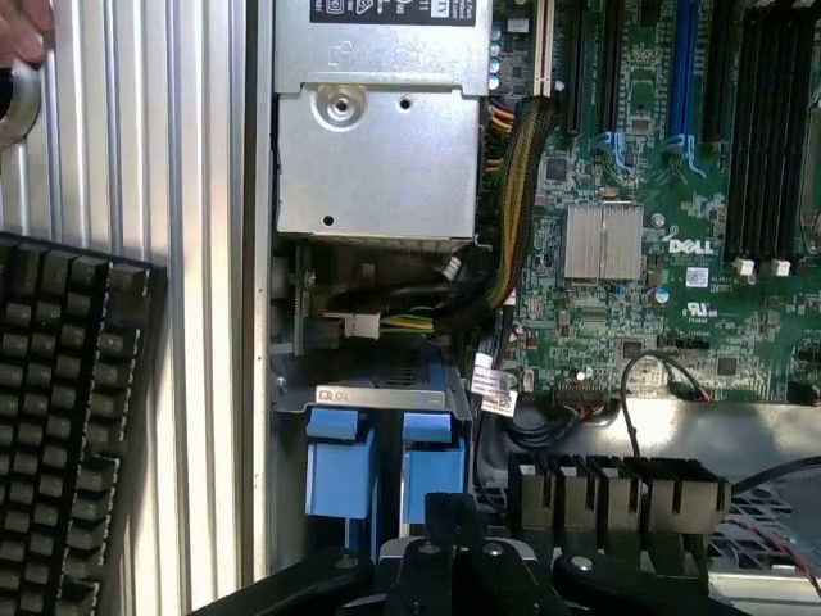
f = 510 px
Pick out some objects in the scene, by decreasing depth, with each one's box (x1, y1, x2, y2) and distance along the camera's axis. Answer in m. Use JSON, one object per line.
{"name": "black keyboard", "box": [0, 234, 165, 616], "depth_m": 0.298}
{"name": "black cable bundle", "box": [620, 349, 711, 457], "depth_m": 0.296}
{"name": "black cable bundle", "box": [503, 409, 581, 454], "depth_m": 0.295}
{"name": "green motherboard", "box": [494, 0, 821, 403], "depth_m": 0.289}
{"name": "black cable bundle", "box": [434, 98, 559, 334], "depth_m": 0.215}
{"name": "silver round object", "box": [312, 85, 367, 132], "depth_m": 0.155}
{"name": "silver power supply", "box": [275, 0, 491, 252], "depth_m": 0.154}

